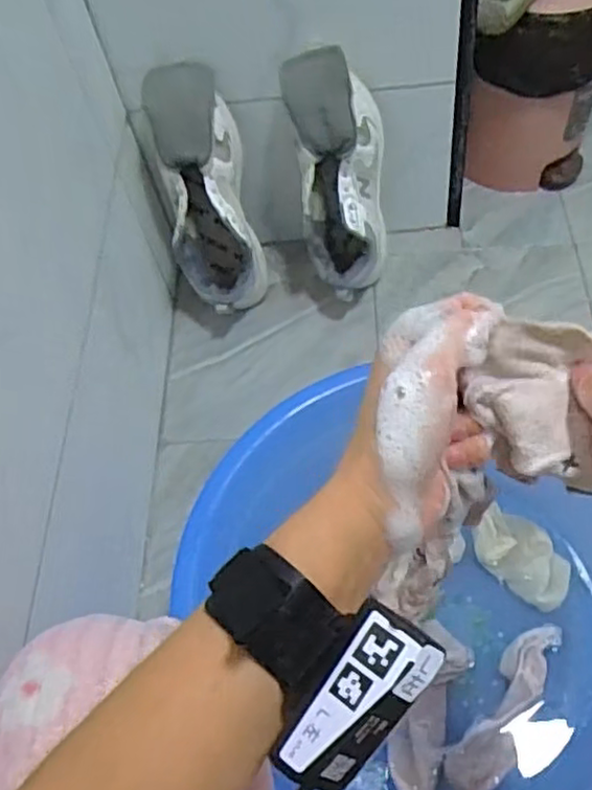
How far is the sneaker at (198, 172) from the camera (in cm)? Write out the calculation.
Edge pixels: (179, 61), (231, 311)
Actual size across the line of sight ≈ 32.6 cm
Apparent size = √((231 − 179)² + (311 − 61)²) = 255 px
Focal length ≈ 700 px
Depth = focal length × actual size / apparent size = 700 × 32.6 / 255 = 89.5 cm
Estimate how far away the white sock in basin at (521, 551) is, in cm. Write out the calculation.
Edge pixels: (478, 521), (567, 593)
Actual size across the line of sight ≈ 12.8 cm
Apparent size = √((567 − 478)² + (593 − 521)²) = 114 px
Depth = focal length × actual size / apparent size = 700 × 12.8 / 114 = 78.6 cm
